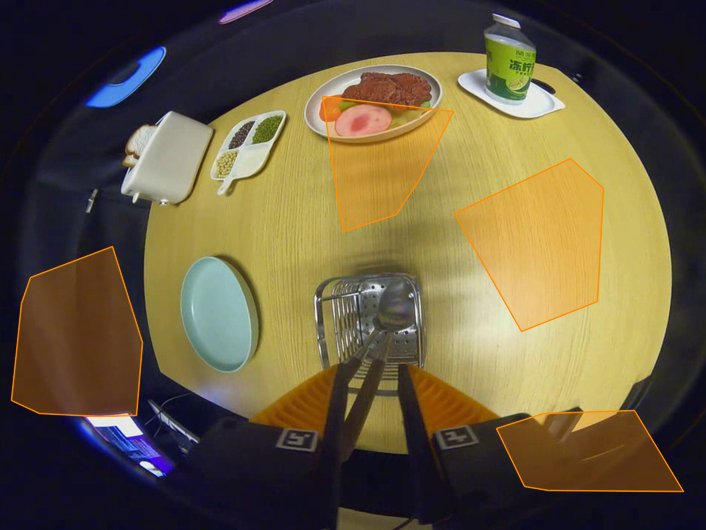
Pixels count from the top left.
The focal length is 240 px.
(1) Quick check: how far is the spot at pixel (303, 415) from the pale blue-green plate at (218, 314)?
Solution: 0.337m
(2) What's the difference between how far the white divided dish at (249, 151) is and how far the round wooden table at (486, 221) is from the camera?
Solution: 0.129m
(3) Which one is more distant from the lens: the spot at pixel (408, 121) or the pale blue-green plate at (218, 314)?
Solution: the pale blue-green plate at (218, 314)
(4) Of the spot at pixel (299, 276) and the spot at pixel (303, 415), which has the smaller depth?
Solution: the spot at pixel (303, 415)
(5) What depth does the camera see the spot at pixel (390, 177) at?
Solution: 0.271m
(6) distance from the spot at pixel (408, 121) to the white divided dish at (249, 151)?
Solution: 0.271m
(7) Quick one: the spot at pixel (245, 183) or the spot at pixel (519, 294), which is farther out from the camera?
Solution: the spot at pixel (245, 183)
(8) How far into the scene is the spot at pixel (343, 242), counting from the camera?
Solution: 0.283m
